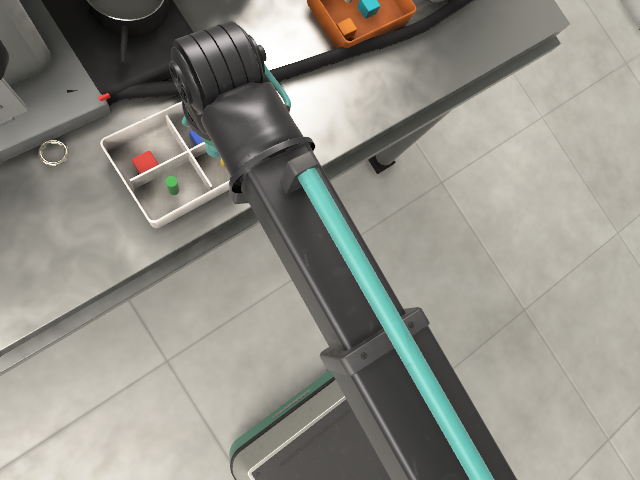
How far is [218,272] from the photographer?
4.917 feet

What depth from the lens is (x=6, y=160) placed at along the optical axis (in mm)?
626

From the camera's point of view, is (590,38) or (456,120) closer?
(456,120)

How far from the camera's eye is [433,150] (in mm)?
1778

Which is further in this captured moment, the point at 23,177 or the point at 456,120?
the point at 456,120

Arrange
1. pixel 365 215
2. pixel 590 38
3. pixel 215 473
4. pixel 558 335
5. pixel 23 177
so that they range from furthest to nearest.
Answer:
pixel 590 38 → pixel 558 335 → pixel 365 215 → pixel 215 473 → pixel 23 177

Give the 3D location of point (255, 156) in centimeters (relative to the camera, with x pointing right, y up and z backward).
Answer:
(-5.1, 6.6, -35.1)

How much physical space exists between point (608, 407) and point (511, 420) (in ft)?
1.46

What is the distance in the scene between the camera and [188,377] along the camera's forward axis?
142.0 cm

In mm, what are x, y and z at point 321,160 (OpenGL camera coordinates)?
(2, 132, -738)

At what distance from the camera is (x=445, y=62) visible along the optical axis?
2.728ft

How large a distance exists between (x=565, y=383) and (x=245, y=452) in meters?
1.27

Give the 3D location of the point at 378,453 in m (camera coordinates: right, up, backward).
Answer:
(0.051, -0.185, -0.385)

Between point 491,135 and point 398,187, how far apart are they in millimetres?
498

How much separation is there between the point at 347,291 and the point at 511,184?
1696 mm

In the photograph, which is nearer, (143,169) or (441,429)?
(441,429)

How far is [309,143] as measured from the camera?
0.40 metres

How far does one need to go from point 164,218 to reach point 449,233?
4.344ft

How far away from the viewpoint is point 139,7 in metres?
0.68

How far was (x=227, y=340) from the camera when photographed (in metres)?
1.47

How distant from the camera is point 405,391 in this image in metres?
0.34

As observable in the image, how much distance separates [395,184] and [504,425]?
3.238 ft

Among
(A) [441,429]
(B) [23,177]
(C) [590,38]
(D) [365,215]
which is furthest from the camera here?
(C) [590,38]
